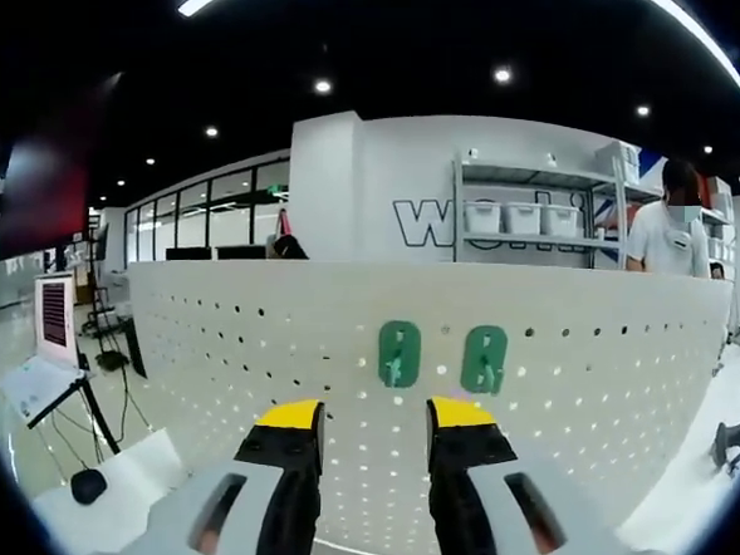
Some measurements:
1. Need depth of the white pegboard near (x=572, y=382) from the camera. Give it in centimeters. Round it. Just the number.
13
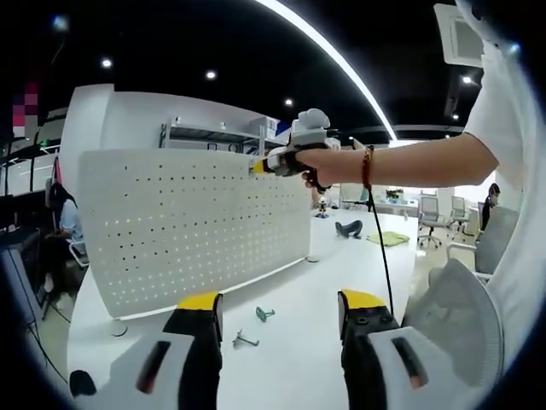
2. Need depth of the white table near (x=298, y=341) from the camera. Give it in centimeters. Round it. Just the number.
28
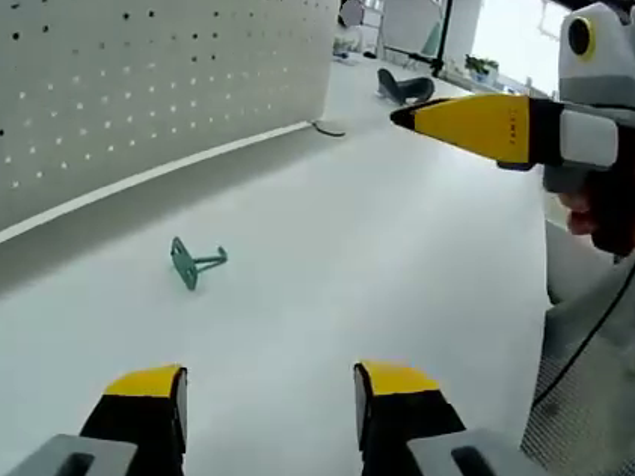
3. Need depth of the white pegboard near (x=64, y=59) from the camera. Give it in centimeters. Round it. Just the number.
17
